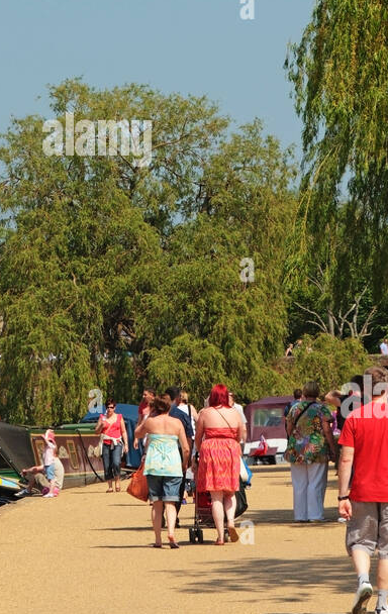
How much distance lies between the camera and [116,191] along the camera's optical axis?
1907 inches

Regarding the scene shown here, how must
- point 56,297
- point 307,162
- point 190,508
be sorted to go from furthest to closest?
point 56,297 → point 190,508 → point 307,162

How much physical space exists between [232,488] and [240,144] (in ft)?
102

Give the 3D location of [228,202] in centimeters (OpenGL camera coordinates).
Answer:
(100, 298, -4905)

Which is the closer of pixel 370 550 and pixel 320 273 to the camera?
pixel 370 550

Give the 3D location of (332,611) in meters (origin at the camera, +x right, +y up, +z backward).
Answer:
(1.05, -2.30, -13.30)

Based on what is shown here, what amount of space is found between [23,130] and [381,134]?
99.8ft

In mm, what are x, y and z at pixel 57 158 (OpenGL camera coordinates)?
(-3873, 4215, -48496)

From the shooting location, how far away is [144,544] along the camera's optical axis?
19593 mm

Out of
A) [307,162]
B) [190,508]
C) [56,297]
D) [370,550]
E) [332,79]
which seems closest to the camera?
[370,550]

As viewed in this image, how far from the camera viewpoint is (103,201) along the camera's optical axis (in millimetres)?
48220

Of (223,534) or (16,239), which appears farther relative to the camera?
(16,239)

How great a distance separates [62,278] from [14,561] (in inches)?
1160

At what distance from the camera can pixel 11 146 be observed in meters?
48.6

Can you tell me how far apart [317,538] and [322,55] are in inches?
230

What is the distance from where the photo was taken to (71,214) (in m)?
48.4

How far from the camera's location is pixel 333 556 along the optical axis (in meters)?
17.6

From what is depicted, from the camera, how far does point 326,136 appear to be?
71.8 feet

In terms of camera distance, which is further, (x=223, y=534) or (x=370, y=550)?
(x=223, y=534)

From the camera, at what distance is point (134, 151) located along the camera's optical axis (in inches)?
1942

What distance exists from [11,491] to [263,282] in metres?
15.1

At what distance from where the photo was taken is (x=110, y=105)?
4981cm

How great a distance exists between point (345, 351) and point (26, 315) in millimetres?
10216
